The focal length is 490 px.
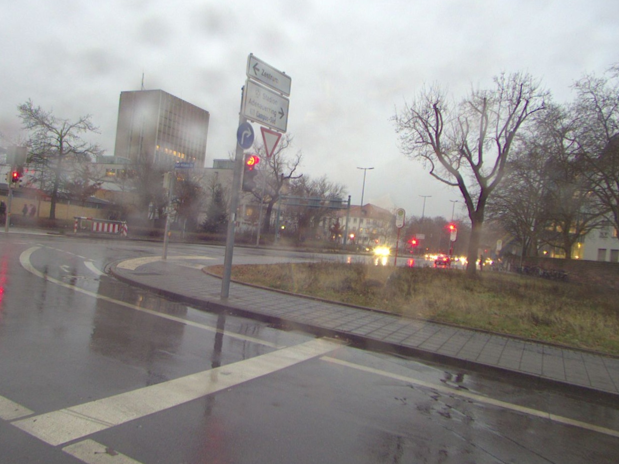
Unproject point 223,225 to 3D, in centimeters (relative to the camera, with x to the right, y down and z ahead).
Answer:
(-1389, -98, 7766)

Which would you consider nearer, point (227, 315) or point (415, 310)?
point (227, 315)

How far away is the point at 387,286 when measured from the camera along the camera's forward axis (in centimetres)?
1510

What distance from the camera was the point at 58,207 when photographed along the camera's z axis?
6235cm

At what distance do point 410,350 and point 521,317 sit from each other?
5.12 metres

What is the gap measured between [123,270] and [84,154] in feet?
144

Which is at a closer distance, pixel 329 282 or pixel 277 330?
pixel 277 330

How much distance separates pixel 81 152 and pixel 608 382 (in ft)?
182

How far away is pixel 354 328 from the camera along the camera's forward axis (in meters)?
9.35

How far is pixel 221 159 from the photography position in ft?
36.9

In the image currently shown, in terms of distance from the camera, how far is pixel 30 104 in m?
47.1

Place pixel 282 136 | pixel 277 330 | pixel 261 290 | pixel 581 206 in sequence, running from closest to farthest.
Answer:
pixel 277 330
pixel 282 136
pixel 261 290
pixel 581 206

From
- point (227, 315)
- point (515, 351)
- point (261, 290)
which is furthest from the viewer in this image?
point (261, 290)

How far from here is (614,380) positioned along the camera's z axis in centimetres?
799

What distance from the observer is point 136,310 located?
8.46 m

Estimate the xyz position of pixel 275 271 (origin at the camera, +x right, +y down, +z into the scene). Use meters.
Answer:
(-1.10, 1.21, 15.40)

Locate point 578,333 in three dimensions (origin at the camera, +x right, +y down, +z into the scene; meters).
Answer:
(5.70, 2.10, 11.35)

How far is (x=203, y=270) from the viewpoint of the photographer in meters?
15.6

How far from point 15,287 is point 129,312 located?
9.01 feet

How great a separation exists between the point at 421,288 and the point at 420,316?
4.07 m

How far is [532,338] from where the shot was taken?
1045cm

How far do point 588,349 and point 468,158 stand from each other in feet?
59.1

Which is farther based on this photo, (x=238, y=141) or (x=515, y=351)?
(x=238, y=141)
